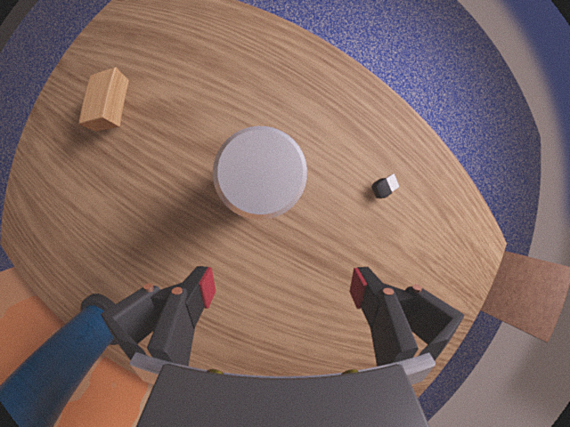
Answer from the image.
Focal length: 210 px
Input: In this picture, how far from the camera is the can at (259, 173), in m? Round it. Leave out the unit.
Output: 0.14
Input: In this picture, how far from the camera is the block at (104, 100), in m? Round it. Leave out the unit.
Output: 0.17
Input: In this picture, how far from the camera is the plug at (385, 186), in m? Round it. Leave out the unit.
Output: 0.27
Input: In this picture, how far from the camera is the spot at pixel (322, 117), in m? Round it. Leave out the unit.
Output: 0.27
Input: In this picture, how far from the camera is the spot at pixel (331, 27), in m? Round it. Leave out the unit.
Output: 1.02
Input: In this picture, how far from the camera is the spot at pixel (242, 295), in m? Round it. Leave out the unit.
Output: 0.27
